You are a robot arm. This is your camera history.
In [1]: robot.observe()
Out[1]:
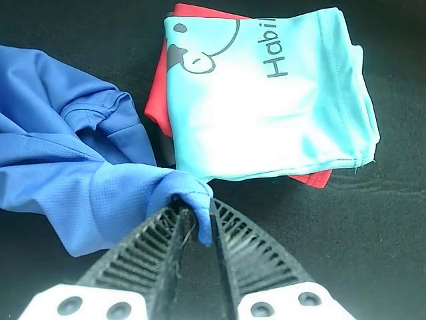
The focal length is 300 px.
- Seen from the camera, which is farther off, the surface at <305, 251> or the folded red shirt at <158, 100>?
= surface at <305, 251>
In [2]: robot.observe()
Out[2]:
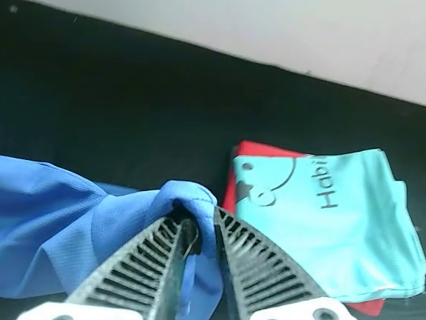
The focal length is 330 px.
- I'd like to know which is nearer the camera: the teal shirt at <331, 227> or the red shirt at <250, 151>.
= teal shirt
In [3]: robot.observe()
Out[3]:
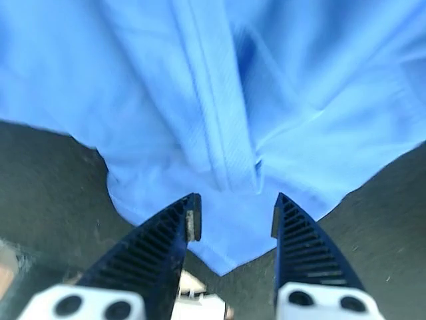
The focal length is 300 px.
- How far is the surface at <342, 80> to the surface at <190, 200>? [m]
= 0.084
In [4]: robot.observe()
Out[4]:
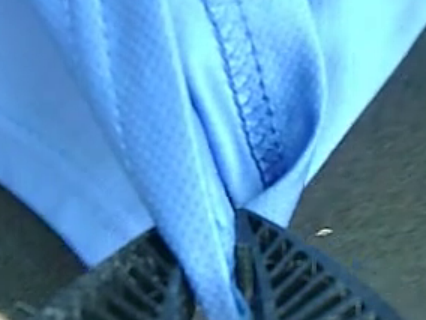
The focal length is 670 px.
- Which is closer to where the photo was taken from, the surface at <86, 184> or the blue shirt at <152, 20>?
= blue shirt at <152, 20>
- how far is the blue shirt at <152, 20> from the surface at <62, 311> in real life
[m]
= 0.055
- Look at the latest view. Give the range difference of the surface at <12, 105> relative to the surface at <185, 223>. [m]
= 0.046
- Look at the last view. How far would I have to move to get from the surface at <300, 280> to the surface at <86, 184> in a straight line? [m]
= 0.077
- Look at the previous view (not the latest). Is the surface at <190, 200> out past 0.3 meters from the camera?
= nope
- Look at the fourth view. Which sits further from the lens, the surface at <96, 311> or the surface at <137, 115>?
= surface at <137, 115>
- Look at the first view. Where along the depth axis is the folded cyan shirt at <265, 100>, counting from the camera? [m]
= 0.252
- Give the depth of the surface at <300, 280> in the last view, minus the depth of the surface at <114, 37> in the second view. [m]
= -0.357
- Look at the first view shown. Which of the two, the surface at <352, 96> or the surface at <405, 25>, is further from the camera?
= surface at <405, 25>
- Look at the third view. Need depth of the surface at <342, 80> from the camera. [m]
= 0.131
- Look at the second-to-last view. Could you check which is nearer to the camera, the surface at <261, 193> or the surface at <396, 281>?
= surface at <261, 193>
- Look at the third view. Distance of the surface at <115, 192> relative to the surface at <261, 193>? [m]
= 0.092
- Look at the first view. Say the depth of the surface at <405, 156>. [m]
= 0.368
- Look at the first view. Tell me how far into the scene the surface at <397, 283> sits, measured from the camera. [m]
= 0.332
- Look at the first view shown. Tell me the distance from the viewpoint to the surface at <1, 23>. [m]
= 0.272
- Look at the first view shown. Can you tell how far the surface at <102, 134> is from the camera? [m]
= 0.242
